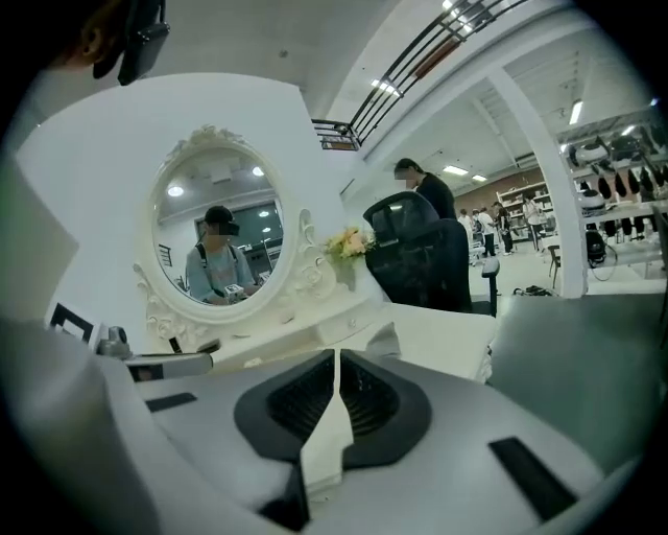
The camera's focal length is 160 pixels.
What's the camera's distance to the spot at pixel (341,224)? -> 59.7 centimetres
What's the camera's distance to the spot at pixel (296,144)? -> 53.9 centimetres
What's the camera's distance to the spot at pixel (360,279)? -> 54.8 centimetres
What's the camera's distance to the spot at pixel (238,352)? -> 31.8 centimetres
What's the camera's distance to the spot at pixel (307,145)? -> 56.6 centimetres
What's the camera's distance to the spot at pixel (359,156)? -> 235.5 centimetres
